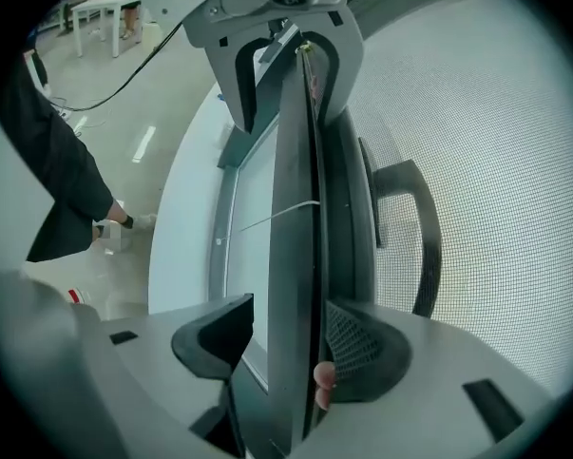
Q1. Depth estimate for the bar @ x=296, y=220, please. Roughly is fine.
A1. Estimated at 12 cm.

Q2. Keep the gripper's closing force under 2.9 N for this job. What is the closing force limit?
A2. The closing force limit is 2.9 N.

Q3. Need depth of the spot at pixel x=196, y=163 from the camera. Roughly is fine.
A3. Around 67 cm.

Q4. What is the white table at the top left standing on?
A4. On the floor

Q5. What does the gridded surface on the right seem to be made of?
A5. It seems to be made of a fine woven mesh.

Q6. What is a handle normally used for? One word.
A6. Holding

